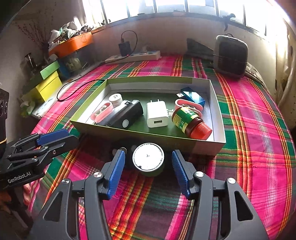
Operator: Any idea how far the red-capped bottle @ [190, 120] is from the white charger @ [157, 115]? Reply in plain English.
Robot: The vector from the red-capped bottle @ [190, 120] to the white charger @ [157, 115] has a length of 2.0 inches.
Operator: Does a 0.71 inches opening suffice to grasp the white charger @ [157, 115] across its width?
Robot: No
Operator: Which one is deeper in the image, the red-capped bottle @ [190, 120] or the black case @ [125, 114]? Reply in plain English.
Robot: Of the black case @ [125, 114] and the red-capped bottle @ [190, 120], the one farther from the camera is the black case.
